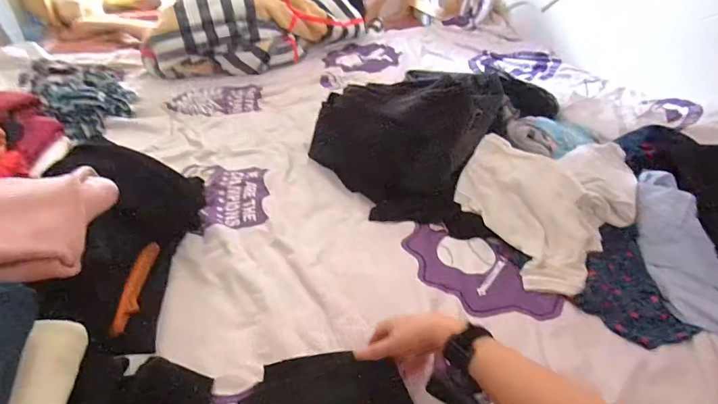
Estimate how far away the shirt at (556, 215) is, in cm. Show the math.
Endpoints: (454, 201), (636, 201)
Actual size ~ 35.6 cm
Size in pixels = 636 - 454 = 182 px
Focal length ~ 420 px
Distance = focal length * actual size / size in pixels = 420 * 35.6 / 182 = 82.2 cm
